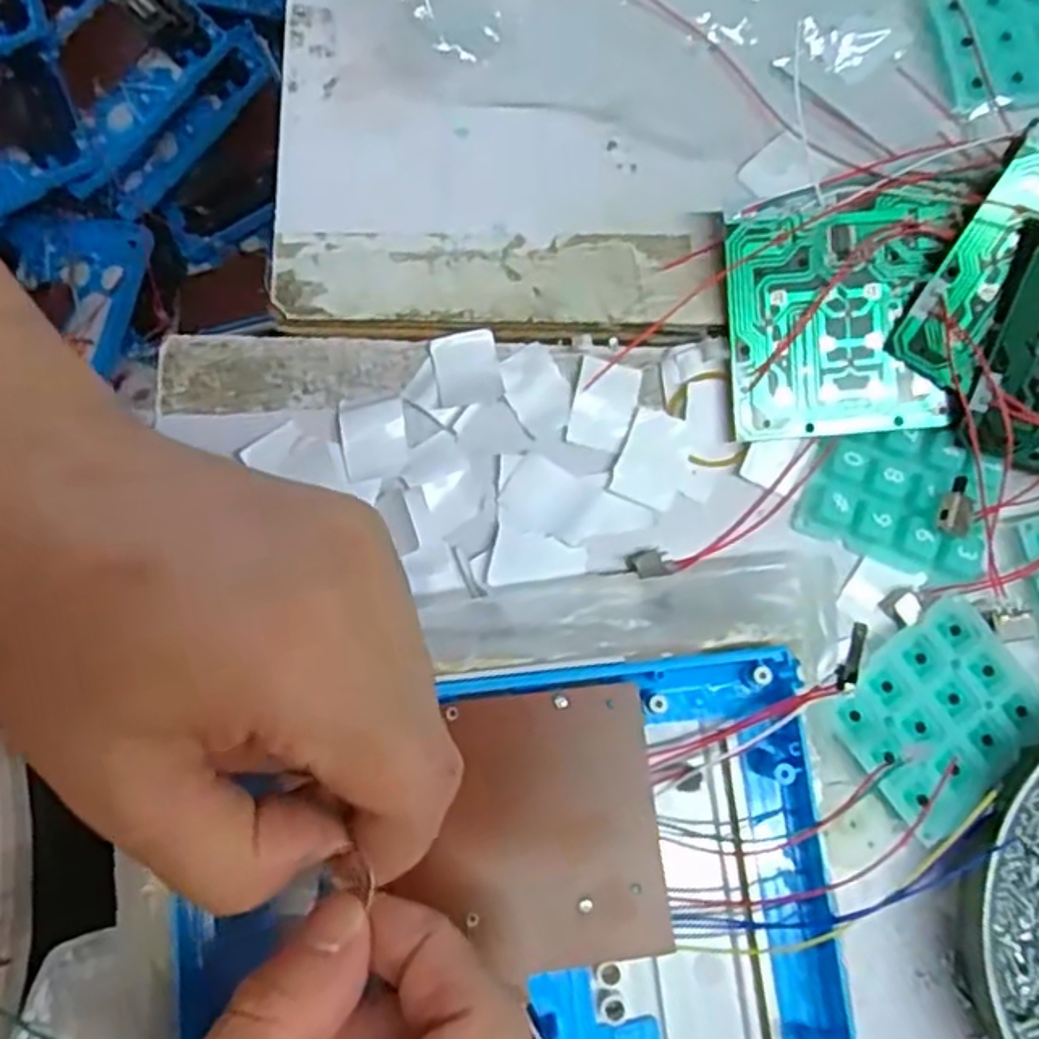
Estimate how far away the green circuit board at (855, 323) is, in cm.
27.9
